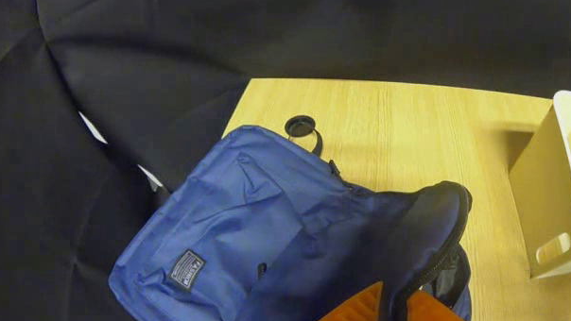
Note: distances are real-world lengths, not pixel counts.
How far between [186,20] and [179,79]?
0.16m

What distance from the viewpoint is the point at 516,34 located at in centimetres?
35.5

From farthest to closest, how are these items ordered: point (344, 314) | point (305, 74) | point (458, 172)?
point (305, 74), point (458, 172), point (344, 314)

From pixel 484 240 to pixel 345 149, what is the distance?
0.29m

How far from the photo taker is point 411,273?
0.12 m

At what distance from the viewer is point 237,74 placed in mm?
627

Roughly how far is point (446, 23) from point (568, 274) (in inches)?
19.95

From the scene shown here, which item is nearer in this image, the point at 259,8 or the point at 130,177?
the point at 259,8

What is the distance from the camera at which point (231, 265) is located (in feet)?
1.03

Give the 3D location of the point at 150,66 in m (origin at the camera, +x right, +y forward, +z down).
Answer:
(-0.285, 0.541, -0.203)

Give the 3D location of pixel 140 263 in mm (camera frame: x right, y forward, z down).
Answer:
(-178, 306, 128)

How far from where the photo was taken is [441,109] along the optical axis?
52.5 centimetres

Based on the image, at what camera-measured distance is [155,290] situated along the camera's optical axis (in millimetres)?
294

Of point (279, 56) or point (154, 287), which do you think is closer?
point (154, 287)

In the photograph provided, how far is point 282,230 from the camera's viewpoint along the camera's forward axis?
13.27 inches

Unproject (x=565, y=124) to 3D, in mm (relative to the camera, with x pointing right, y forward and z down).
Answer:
(420, 313, -69)

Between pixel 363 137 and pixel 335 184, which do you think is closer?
pixel 335 184

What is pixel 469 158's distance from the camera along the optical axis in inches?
17.80

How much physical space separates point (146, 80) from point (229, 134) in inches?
12.28

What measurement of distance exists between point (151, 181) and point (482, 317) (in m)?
0.80

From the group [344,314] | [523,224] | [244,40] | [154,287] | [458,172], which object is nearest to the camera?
[344,314]

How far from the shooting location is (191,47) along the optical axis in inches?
20.75

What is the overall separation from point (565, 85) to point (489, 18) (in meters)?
0.28
